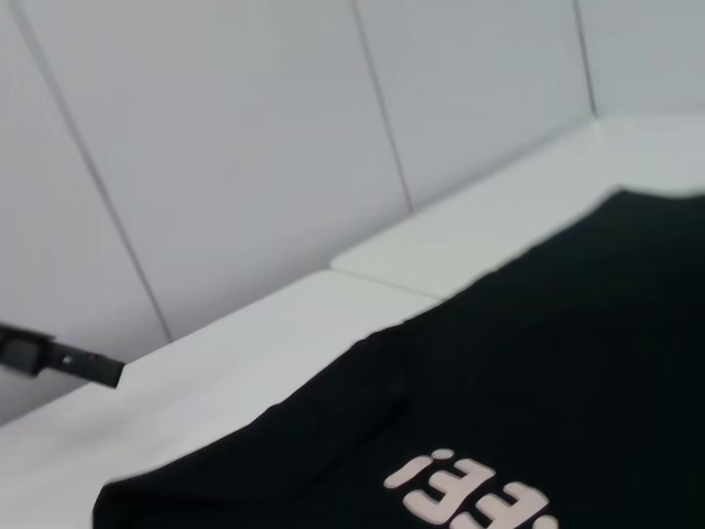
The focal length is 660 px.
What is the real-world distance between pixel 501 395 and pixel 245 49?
53.8cm

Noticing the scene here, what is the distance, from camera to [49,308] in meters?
0.758

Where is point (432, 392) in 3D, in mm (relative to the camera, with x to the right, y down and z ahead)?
(56, 97, 512)

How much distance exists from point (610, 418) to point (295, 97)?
579mm

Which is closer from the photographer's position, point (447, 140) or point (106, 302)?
point (106, 302)

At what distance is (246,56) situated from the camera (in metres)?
0.812

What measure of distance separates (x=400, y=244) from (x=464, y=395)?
0.382 m

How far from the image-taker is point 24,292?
743 millimetres

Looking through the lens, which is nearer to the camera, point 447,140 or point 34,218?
point 34,218

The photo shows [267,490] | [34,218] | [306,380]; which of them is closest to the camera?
[267,490]

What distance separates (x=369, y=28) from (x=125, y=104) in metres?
0.333

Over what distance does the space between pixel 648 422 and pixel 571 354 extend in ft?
0.323

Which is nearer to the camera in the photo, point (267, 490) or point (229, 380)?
point (267, 490)

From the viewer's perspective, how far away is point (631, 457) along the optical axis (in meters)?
0.392

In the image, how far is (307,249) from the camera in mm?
902

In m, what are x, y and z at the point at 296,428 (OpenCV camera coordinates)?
(-0.048, 0.125, 0.515)

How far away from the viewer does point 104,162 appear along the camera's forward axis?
757 millimetres

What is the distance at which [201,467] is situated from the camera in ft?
1.636

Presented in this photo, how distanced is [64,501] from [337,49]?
613 mm

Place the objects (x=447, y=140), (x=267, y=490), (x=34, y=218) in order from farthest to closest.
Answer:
(x=447, y=140) > (x=34, y=218) > (x=267, y=490)

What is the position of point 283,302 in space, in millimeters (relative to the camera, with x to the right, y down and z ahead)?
(-90, 43, 789)

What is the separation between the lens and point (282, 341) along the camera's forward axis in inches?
27.01

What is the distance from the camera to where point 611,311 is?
1.798 ft
